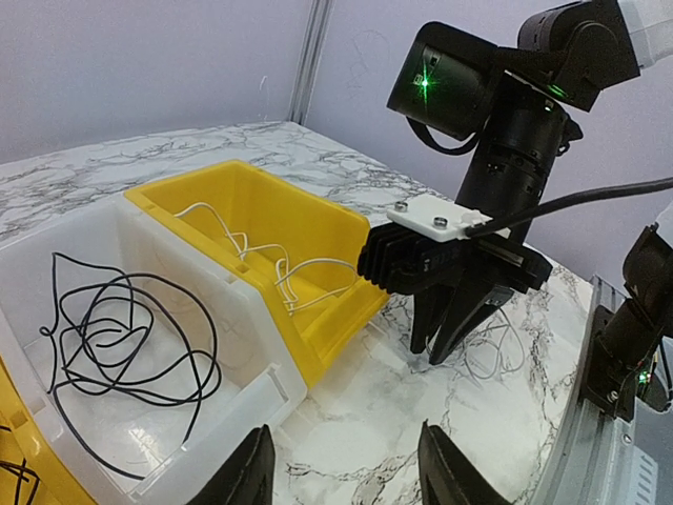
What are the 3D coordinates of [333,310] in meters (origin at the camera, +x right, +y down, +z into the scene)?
(-0.006, 0.032, 0.223)

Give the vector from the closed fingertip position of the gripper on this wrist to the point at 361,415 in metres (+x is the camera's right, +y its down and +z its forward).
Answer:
(0.011, 0.047, 0.121)

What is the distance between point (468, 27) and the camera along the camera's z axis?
503 millimetres

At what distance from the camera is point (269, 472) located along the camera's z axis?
8.6cm

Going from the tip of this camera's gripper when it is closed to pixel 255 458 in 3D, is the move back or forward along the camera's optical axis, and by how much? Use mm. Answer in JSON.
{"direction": "back", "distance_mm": 18}

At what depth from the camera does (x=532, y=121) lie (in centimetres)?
19.3

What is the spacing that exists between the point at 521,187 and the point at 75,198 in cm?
44.9

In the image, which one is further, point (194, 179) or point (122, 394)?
point (194, 179)

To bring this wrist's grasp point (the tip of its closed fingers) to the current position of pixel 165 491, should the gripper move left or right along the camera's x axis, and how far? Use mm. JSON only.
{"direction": "left", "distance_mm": 74}

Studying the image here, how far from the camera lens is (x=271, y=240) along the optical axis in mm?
311

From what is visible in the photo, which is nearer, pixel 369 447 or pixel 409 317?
pixel 369 447

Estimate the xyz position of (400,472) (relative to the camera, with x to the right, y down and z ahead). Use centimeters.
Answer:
(3.4, 12.6, 18.3)

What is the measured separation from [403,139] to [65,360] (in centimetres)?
65.1

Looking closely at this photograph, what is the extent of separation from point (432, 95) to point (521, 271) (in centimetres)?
11.9

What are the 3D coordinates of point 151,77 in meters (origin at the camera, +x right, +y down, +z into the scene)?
(-0.336, -0.321, 0.507)

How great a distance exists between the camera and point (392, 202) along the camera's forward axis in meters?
0.503

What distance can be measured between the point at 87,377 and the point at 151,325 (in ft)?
0.197

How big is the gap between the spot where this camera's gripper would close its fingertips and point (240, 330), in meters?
0.104

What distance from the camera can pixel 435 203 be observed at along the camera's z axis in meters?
0.188

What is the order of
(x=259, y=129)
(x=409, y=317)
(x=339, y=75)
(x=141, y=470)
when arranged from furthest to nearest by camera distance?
(x=339, y=75) > (x=259, y=129) > (x=409, y=317) > (x=141, y=470)

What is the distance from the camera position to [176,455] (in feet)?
0.408

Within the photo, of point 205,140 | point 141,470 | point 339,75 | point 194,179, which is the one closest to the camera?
point 141,470

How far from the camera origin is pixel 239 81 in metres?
0.649

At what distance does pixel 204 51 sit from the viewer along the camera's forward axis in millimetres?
552

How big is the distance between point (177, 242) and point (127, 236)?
0.173 feet

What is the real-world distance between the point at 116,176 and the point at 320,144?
0.382 m
